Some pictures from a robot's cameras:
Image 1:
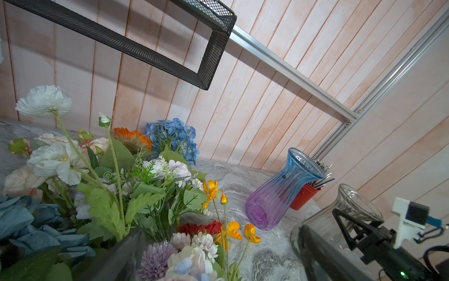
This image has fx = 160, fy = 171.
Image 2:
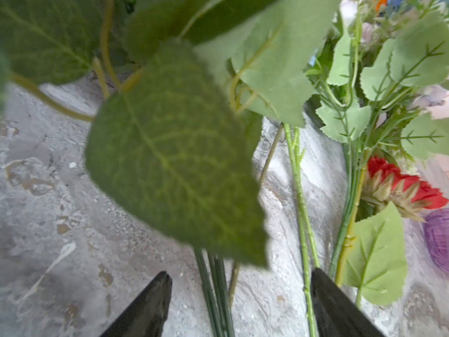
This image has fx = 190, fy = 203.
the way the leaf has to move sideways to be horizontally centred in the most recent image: left.
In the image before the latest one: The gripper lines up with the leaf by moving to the left.
